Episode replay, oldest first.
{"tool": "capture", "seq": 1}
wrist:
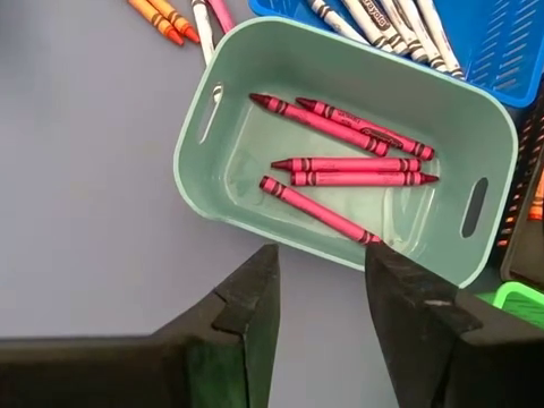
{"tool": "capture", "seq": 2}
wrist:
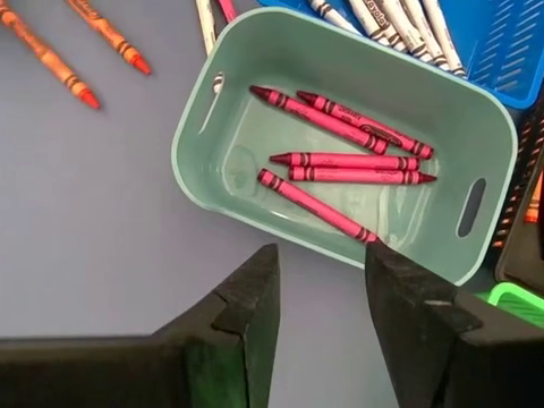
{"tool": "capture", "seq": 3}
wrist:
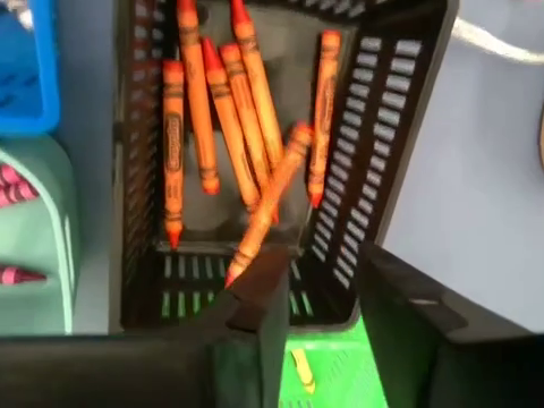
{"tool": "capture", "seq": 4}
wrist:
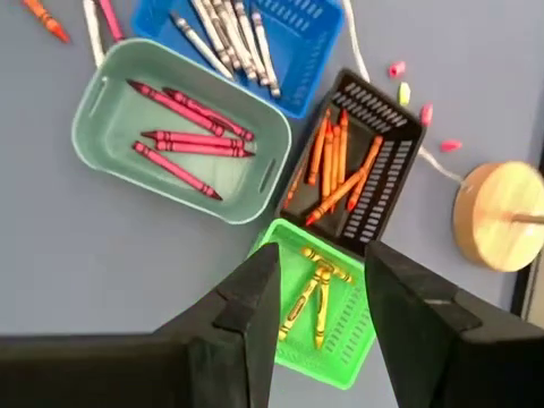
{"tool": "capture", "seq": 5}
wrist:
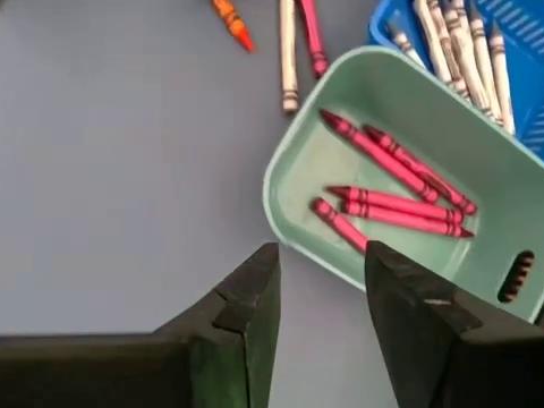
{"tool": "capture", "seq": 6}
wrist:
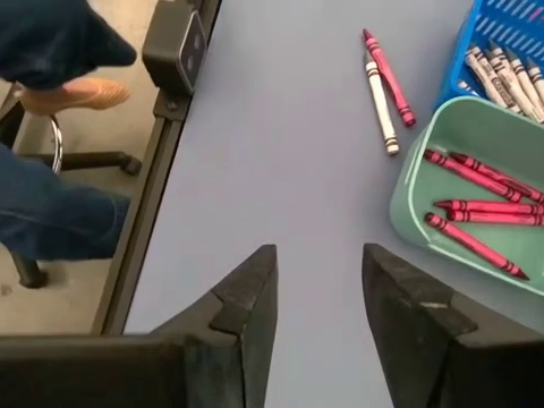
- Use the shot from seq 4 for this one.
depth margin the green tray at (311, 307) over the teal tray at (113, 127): 74 mm
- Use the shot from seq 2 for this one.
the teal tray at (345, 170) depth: 222 mm
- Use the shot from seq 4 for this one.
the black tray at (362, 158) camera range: 407 mm
